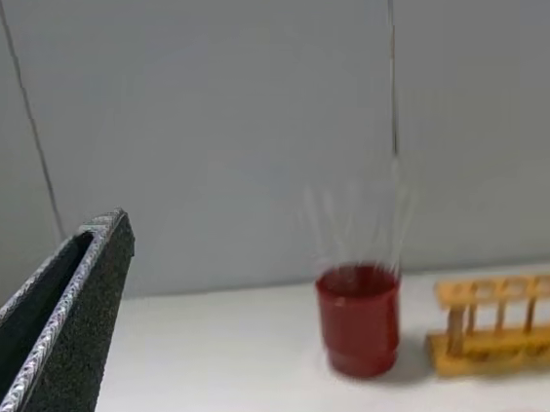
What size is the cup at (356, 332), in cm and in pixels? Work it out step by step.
True size: about 11.0 cm
Edge pixels: (356, 264), (356, 377)
Apparent size = 377 - 264 = 113 px
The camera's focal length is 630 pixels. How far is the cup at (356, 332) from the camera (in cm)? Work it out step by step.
Distance from the camera = focal length * true size / apparent size = 630 * 11.0 / 113 = 61.3 cm
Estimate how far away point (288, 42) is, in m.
0.676
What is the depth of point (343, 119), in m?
0.713
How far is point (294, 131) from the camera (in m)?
0.719
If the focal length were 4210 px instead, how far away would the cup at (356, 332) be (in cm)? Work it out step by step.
Distance from the camera = focal length * true size / apparent size = 4210 * 11.0 / 113 = 409.8 cm
